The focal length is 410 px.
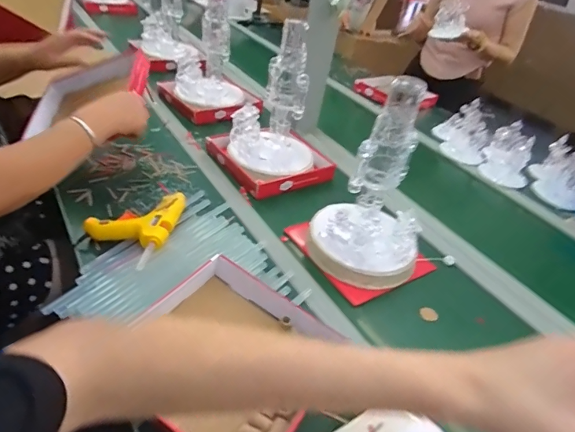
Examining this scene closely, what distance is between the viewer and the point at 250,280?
0.665 m

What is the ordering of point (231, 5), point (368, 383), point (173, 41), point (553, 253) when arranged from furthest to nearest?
point (231, 5) > point (173, 41) > point (553, 253) > point (368, 383)

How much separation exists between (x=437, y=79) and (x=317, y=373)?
5.205 ft

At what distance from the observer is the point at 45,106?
2.889 feet

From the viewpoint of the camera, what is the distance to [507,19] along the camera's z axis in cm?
144.2

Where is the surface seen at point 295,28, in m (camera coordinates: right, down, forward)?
(0.016, -0.382, 0.841)

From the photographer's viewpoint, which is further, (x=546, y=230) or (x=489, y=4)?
(x=489, y=4)

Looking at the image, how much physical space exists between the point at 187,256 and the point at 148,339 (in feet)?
1.531

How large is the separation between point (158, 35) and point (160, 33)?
0.036ft

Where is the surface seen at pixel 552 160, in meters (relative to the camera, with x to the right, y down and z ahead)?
(0.773, -0.161, 1.208)

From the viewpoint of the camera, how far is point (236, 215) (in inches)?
32.31

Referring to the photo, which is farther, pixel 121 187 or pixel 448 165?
pixel 448 165

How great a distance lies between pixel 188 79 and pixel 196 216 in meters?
0.592

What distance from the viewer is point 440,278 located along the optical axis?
33.22 inches

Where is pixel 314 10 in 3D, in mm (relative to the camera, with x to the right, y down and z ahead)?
(67, -514, 1033)

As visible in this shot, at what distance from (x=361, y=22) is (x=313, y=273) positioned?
181.1cm

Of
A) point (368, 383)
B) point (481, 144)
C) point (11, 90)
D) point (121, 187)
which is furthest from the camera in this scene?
point (481, 144)

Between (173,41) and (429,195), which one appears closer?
(429,195)

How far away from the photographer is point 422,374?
26.3cm

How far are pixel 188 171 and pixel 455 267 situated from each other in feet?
2.012

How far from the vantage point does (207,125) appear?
1196 millimetres

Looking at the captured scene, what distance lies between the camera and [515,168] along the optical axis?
45.35 inches

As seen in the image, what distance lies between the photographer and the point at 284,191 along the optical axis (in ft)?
3.111
